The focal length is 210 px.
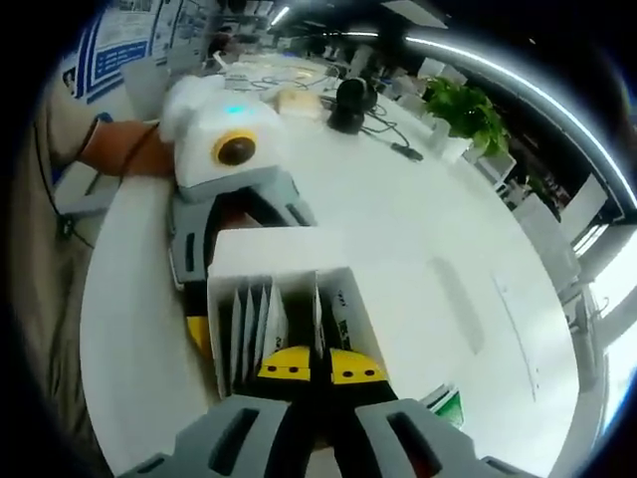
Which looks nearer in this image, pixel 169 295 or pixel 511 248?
pixel 169 295

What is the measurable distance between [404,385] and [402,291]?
0.102 meters

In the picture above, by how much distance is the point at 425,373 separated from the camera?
0.531 feet

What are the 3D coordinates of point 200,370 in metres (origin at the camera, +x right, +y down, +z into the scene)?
(-0.093, 0.091, 0.111)

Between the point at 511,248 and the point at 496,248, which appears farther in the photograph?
the point at 511,248

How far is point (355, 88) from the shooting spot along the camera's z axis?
36.4 centimetres

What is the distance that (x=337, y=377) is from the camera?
0.075 m

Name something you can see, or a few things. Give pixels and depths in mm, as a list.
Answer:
- white table (428, 249): 275 mm
- green plant (463, 110): 461 mm

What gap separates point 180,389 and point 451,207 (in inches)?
19.97

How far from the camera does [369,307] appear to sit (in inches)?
7.56

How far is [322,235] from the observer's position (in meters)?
0.109

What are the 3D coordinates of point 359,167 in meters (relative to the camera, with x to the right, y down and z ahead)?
(0.053, -0.135, 0.349)

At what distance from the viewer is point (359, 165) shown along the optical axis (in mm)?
356

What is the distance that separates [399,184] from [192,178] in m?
0.343

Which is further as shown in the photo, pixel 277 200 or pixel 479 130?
pixel 479 130

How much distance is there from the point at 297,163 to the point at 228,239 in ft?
0.787

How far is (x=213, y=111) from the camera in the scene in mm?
85

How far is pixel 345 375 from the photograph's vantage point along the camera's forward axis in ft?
0.255
